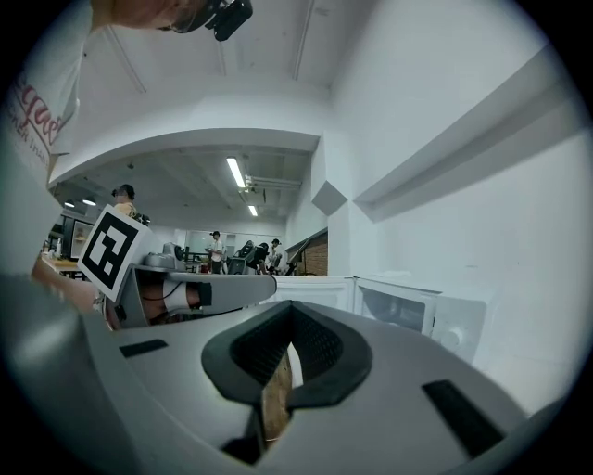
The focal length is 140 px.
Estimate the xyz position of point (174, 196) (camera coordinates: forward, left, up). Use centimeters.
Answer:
(448.8, 475.6, 148.0)

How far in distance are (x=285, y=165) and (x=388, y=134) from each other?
3039 mm

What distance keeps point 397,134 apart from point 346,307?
794 mm

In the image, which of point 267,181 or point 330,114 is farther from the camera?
point 267,181

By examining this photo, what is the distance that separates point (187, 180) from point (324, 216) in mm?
4582

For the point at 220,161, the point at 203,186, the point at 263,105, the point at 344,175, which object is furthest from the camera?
the point at 203,186

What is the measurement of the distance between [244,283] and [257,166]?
3771 mm

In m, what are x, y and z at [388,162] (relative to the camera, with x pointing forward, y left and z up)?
(0.564, -0.464, 0.345)

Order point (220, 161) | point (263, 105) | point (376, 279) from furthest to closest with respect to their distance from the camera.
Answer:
1. point (220, 161)
2. point (263, 105)
3. point (376, 279)

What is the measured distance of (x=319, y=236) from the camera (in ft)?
7.897

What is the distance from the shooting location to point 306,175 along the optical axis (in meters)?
3.027

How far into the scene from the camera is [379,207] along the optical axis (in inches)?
33.77

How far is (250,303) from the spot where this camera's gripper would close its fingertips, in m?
0.032

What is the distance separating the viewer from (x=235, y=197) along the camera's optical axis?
4.956m

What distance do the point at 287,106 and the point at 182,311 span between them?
175.1 cm

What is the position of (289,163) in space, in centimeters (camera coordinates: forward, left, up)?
(318.1, 10.2, 168.7)

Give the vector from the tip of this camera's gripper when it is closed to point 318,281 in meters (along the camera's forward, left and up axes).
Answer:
(0.391, -0.098, -0.126)

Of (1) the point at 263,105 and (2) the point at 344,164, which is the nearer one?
(2) the point at 344,164

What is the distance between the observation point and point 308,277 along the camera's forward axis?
50.1 centimetres

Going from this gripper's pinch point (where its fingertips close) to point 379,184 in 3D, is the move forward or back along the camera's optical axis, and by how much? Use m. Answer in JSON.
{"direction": "forward", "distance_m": 0.569}

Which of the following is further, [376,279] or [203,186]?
[203,186]

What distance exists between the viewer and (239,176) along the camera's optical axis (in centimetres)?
327.3

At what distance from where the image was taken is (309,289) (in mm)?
497

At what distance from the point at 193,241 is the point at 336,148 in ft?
19.381

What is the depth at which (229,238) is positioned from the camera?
5.186 m

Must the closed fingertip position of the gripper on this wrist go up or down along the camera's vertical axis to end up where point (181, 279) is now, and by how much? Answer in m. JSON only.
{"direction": "up", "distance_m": 0.019}

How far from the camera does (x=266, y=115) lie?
3.588 feet
